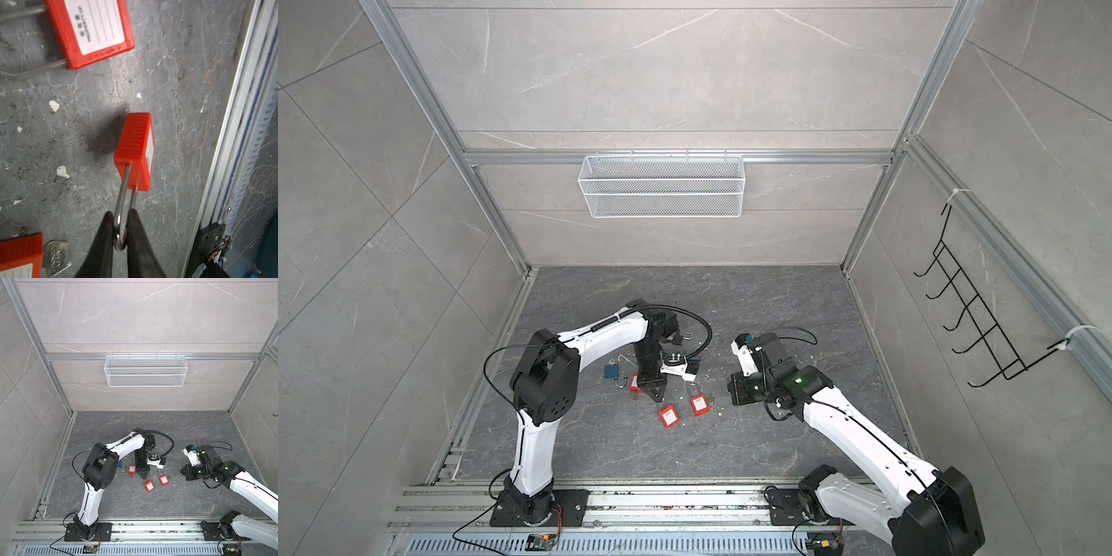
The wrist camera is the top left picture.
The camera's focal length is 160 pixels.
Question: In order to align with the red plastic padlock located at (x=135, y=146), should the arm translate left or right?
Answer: right

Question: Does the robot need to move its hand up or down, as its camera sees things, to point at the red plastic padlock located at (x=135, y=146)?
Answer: up

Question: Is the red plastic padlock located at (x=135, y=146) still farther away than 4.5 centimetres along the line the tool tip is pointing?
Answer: No

